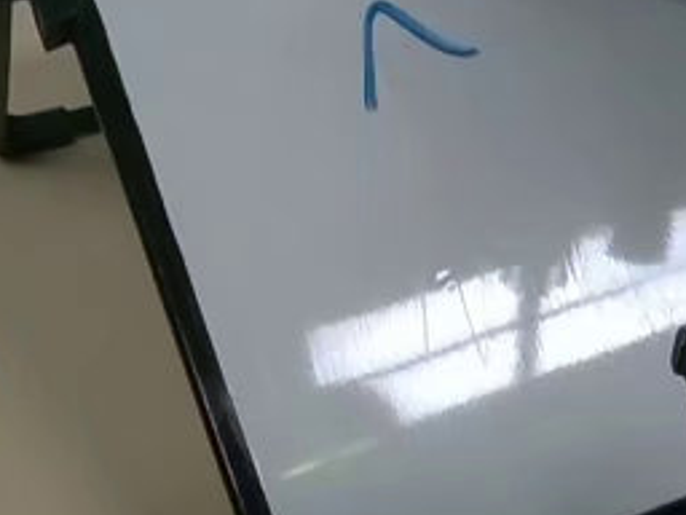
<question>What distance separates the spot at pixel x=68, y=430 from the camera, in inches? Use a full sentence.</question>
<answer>The spot at pixel x=68, y=430 appears at a camera distance of 7.7 in.</answer>
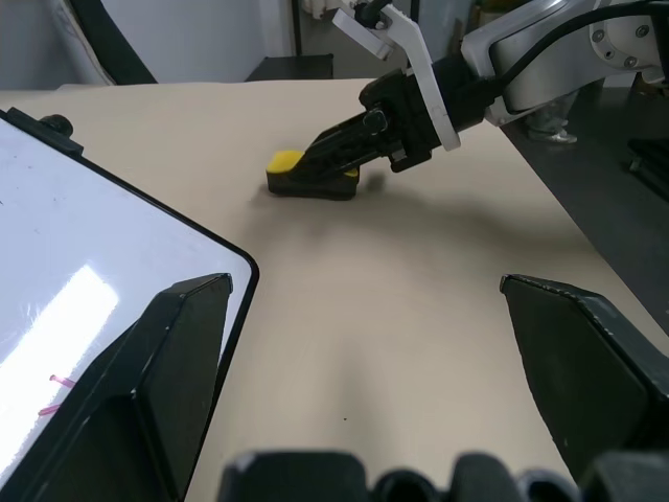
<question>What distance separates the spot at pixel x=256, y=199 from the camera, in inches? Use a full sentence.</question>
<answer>The spot at pixel x=256, y=199 appears at a camera distance of 12.0 in.</answer>
